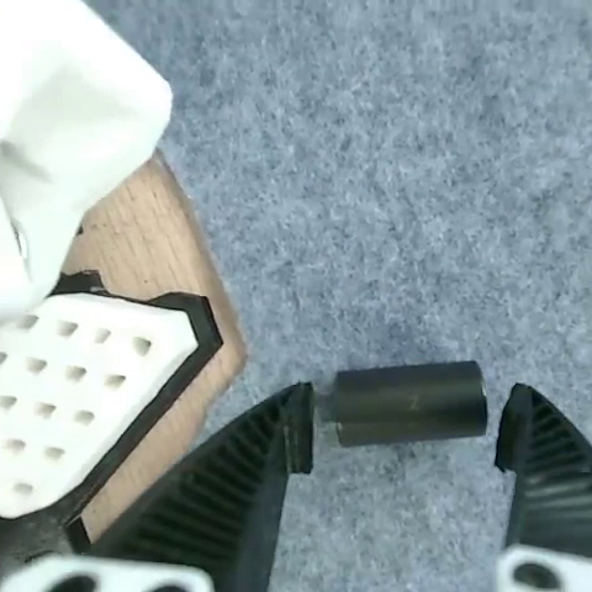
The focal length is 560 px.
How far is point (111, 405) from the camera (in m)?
0.123
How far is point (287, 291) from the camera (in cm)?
13.8
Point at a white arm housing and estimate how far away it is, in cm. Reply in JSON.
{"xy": [57, 137], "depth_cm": 9.7}
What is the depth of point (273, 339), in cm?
13.8
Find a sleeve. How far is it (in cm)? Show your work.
Position in the image: (408, 400)
Endpoints: (399, 367), (405, 442)
Apparent span = √((405 - 399)² + (442 - 367)²) = 75 px
Real span ≈ 1.7 cm
Distance = focal length · real span / apparent span = 560 · 1.7 / 75 = 12.7 cm
